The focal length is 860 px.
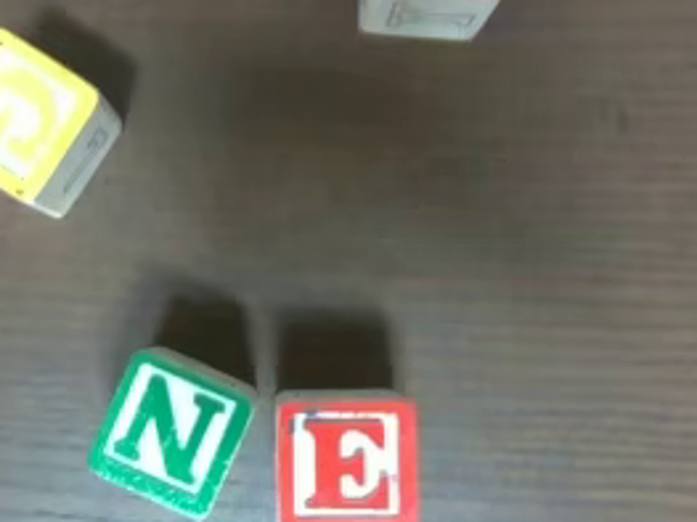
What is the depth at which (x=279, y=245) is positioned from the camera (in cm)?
21.9

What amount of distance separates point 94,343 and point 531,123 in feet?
0.407

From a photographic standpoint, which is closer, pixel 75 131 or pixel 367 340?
pixel 75 131

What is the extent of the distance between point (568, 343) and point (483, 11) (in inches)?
3.28

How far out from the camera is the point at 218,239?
0.713 feet

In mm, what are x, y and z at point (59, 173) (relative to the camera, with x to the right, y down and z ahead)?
(-66, -20, 191)

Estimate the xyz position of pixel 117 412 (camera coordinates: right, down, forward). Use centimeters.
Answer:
(-5.1, 3.3, 18.3)

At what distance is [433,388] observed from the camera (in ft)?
0.720

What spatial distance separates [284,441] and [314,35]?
104mm

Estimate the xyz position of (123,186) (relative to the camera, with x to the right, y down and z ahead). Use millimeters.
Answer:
(-58, -19, 216)

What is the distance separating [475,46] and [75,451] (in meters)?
0.145

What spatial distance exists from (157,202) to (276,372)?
5.3cm

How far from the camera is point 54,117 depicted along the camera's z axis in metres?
0.186

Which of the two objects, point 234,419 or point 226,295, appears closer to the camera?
point 234,419

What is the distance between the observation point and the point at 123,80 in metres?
0.218

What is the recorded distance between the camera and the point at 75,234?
0.214 meters

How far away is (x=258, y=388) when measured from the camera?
216 mm

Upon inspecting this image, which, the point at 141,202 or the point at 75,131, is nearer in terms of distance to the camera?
the point at 75,131

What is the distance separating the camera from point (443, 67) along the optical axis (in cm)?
22.5

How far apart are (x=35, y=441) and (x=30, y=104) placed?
0.085 meters

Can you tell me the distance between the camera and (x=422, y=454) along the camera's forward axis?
21.8cm
